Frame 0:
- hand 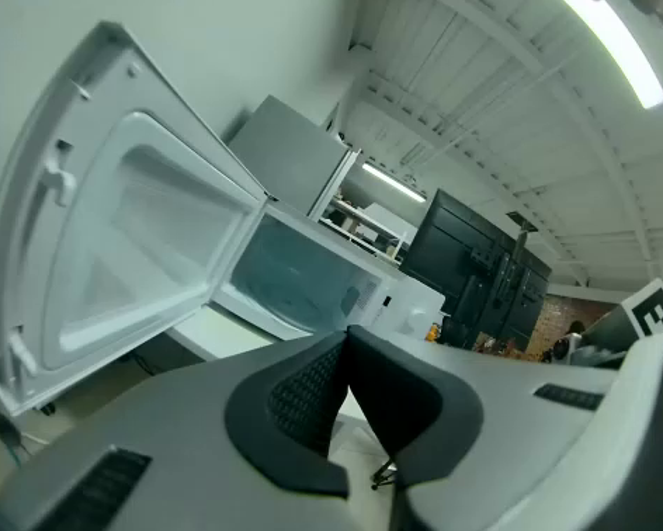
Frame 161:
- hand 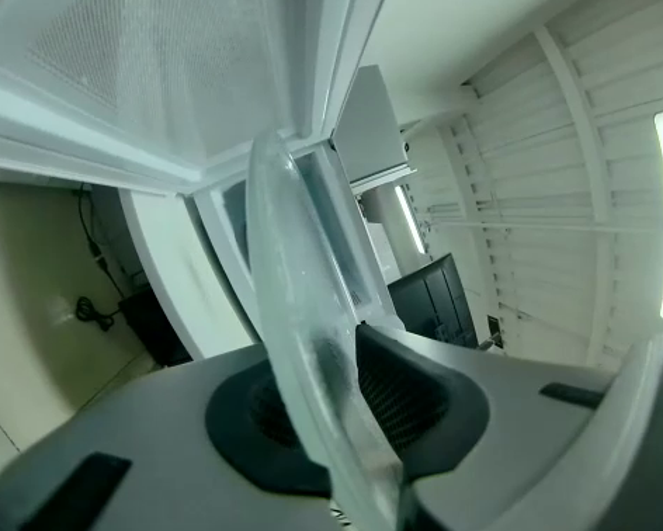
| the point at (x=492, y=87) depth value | 1139 mm |
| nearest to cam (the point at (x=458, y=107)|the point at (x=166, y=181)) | the point at (x=166, y=181) |
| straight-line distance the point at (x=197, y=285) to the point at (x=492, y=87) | 2361 mm |
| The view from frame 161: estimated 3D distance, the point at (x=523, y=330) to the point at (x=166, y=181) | 3480 mm |
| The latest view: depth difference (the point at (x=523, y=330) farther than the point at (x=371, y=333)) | 2082 mm |
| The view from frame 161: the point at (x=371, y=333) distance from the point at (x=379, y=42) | 1139 mm |
